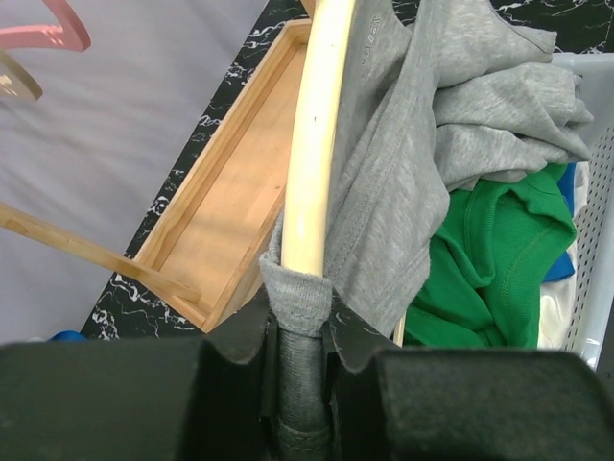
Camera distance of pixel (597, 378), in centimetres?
3.3
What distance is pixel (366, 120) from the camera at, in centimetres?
17.2
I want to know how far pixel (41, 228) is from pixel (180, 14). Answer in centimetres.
56.2
